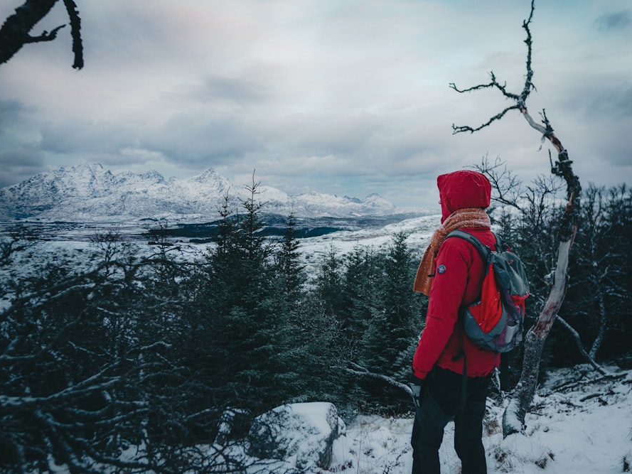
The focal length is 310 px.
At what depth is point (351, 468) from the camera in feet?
16.7

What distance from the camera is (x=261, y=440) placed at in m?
3.65

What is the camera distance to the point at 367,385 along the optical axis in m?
13.6

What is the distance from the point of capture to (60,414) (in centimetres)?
308

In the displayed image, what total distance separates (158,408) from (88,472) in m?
0.56

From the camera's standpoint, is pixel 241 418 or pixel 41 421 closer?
pixel 41 421

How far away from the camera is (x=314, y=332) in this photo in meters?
12.5

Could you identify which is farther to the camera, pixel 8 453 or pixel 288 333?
pixel 288 333

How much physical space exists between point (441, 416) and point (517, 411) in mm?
3797

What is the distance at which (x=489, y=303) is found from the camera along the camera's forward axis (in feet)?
8.66

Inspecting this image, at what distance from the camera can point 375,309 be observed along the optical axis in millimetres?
13787

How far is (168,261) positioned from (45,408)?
157cm

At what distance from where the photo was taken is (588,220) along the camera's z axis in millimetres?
18255

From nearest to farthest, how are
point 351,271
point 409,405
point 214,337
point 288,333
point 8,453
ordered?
point 8,453, point 214,337, point 288,333, point 409,405, point 351,271

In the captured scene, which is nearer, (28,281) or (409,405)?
(28,281)

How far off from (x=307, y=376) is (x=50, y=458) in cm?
861

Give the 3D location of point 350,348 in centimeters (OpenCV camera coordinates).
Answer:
(148, 488, 1367)

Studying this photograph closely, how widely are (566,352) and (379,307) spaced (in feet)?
51.5

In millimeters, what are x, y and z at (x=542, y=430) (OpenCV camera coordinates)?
(3832, 3276, 5288)

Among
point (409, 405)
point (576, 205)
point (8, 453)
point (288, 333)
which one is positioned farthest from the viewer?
point (409, 405)

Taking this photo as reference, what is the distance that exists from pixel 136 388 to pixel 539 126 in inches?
284

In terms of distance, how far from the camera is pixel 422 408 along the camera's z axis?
9.54 feet

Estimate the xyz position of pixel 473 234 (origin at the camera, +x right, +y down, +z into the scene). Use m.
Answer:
(1.45, -0.02, 2.87)
